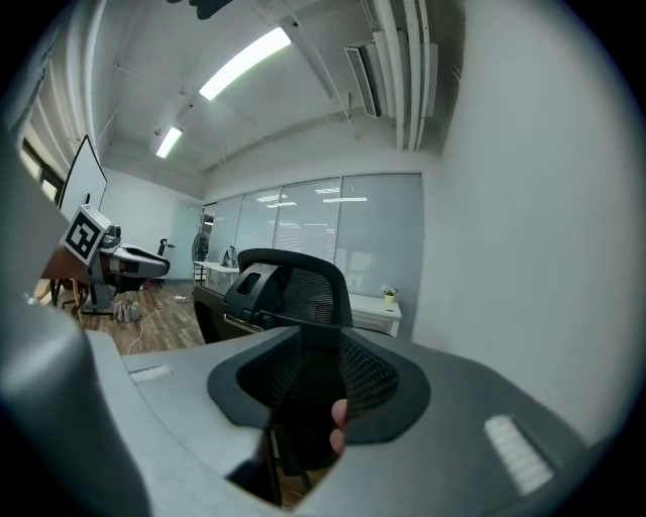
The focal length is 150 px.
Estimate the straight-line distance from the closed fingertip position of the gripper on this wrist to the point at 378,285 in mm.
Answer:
2192

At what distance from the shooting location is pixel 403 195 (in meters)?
2.021

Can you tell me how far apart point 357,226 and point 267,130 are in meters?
2.793

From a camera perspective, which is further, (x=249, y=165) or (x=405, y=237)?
(x=249, y=165)

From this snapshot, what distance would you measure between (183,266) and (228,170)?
3291 millimetres

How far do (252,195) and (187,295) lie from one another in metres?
3.001

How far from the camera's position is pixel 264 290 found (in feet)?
0.945

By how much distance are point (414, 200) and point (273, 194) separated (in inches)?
103.09

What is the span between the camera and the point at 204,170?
12.866ft

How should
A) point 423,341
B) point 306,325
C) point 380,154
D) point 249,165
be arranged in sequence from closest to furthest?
point 306,325
point 423,341
point 380,154
point 249,165

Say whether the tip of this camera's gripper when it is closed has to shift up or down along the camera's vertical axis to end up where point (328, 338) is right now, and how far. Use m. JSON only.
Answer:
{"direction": "down", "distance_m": 0.093}

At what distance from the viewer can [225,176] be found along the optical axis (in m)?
3.794

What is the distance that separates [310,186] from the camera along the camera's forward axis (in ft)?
8.649

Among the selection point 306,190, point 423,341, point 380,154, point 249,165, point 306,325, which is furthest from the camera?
point 249,165

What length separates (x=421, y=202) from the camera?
1.913 metres

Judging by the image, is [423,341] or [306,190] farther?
[306,190]

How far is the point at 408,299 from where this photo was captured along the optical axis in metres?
1.925

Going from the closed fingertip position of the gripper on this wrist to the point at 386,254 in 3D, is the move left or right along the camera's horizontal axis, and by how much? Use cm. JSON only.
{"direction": "right", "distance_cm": 93.2}

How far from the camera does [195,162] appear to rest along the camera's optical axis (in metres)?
3.396

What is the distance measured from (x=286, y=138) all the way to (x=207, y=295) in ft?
12.666

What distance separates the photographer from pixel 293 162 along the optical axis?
9.226 ft

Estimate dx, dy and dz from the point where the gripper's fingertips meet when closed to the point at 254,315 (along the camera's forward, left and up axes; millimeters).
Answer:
(145, 112, -54)

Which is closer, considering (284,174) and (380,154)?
(380,154)

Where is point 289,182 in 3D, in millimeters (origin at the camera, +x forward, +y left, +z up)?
(2803, 630, 1450)

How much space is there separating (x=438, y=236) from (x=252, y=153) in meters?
4.448

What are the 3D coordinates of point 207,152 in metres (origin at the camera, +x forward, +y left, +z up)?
(3.117, 3.095, 2.805)

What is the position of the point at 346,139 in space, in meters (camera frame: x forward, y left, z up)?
(2.394, -0.467, 2.131)
